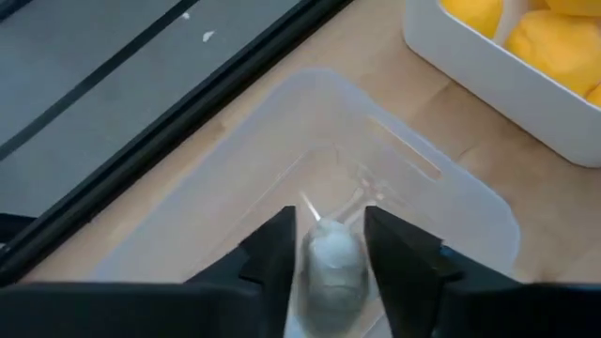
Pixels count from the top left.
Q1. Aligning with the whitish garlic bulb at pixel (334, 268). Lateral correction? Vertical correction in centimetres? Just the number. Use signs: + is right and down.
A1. [0.0, 0.7]

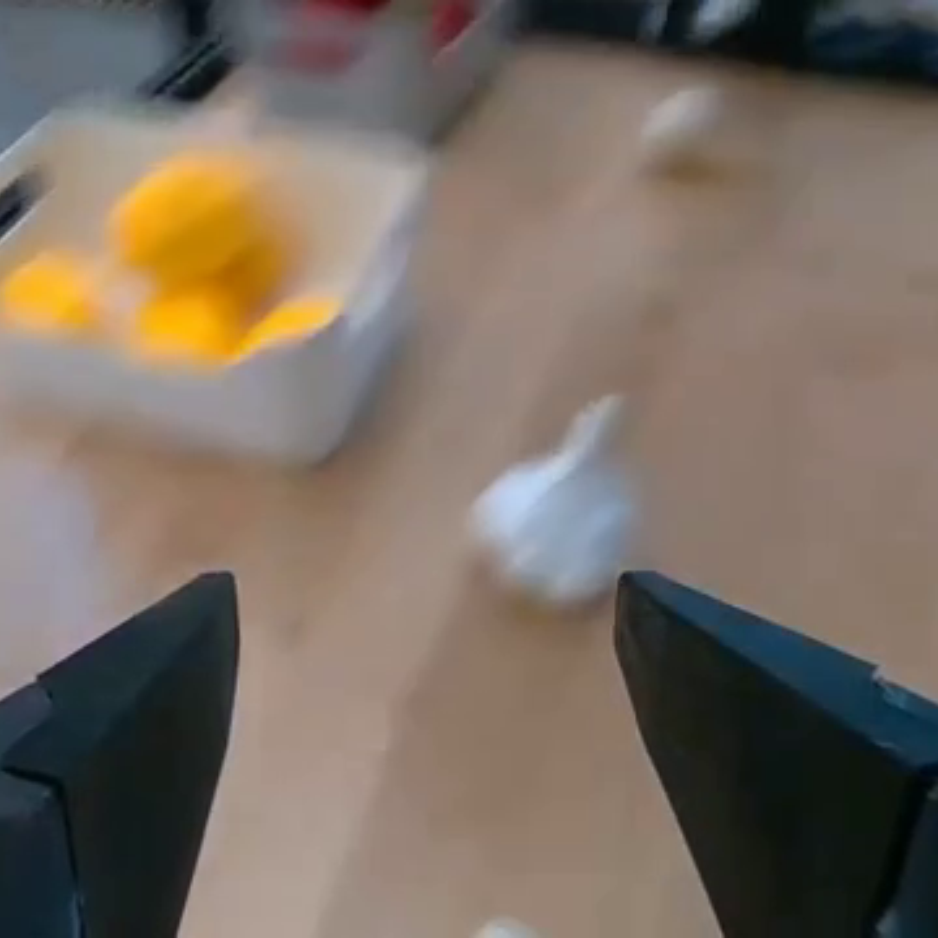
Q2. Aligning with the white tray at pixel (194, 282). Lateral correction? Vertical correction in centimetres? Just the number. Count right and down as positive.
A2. [-7.9, -0.9]

